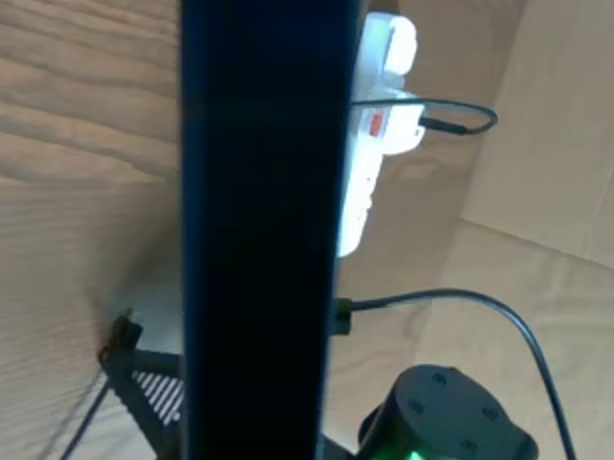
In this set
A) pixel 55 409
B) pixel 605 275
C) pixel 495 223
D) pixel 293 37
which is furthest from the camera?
pixel 495 223

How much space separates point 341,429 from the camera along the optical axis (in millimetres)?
829

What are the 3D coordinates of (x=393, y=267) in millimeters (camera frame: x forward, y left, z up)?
(792, -100, -44)

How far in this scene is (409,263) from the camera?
838 millimetres

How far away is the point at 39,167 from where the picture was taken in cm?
30.4

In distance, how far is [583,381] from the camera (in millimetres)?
903

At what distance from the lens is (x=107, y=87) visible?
1.064 feet

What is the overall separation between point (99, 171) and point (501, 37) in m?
0.671

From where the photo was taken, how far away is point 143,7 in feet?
1.076

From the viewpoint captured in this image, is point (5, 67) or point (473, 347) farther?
point (473, 347)

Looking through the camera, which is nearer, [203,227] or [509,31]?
[203,227]

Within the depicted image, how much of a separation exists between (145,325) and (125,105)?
0.149 m

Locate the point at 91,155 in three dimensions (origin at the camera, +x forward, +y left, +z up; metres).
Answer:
(0.329, 0.113, 0.039)

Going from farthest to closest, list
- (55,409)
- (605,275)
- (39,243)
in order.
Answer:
(605,275) > (55,409) > (39,243)

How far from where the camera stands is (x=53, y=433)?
0.373 m

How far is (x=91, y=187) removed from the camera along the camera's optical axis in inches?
13.25

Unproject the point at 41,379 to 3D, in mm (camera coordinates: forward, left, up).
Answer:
(350, 149, -83)

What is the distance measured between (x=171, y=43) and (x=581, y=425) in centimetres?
79.4

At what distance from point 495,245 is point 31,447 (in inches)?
28.93

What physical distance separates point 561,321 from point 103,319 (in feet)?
2.337

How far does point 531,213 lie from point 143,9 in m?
0.719

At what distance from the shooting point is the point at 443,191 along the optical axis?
866 millimetres

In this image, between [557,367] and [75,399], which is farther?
[557,367]
